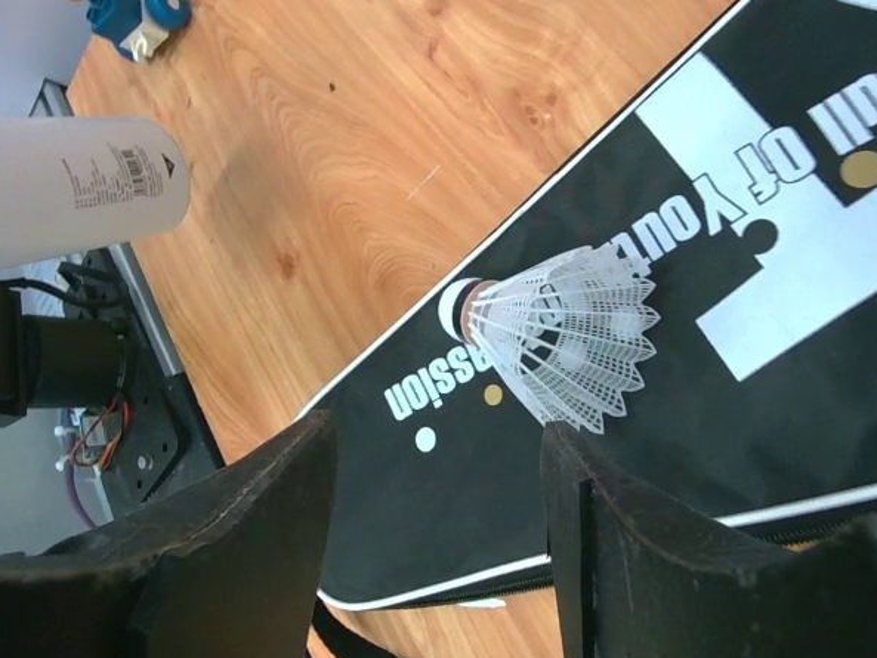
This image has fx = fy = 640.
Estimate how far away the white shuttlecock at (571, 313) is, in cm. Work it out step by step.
Real size: about 6.3 cm
Edges: (505, 382), (625, 257)
Size in the image = sqrt((625 - 505)^2 + (382 - 257)^2) = 173 px
Depth = focal length * real size / size in the image = 640 * 6.3 / 173 = 23.3 cm
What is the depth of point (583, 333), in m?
0.231
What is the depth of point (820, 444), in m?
0.189
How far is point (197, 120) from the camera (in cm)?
42.9
